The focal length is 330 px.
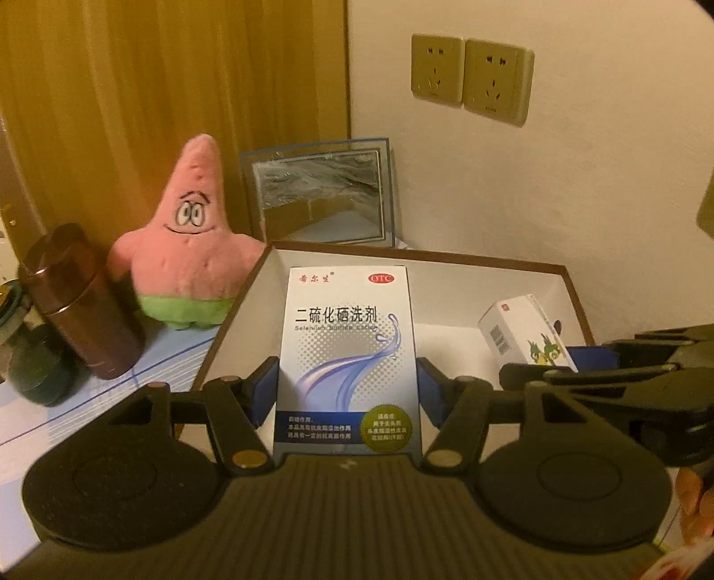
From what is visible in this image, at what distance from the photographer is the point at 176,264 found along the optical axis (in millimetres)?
342

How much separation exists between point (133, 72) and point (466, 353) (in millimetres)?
535

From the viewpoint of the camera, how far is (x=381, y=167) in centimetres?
47.0

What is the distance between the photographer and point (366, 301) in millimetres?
158

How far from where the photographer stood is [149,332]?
0.419m

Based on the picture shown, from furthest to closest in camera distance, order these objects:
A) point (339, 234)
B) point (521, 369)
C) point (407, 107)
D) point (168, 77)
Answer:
point (339, 234)
point (407, 107)
point (168, 77)
point (521, 369)

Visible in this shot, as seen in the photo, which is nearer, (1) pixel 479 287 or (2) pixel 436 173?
(1) pixel 479 287

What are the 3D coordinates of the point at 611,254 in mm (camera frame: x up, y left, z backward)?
(31, -277, -269)

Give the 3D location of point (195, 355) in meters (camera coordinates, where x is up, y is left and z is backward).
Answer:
(-0.093, 0.197, -0.394)

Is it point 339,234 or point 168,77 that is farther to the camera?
point 339,234

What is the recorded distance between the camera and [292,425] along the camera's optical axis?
4.99 inches

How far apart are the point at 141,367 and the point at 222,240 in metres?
0.207

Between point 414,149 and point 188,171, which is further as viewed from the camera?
point 414,149

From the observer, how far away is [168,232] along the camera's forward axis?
0.352 metres

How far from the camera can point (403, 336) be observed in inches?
5.82

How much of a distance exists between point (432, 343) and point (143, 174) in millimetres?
430

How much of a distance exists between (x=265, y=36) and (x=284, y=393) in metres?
0.449

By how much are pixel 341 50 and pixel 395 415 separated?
519 mm

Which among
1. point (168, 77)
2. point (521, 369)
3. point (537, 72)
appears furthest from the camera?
point (168, 77)

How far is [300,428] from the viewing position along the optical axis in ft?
0.414

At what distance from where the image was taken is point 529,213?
1.122 ft

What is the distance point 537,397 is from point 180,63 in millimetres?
464

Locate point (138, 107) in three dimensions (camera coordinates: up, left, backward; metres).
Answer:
(0.217, 0.258, -0.308)
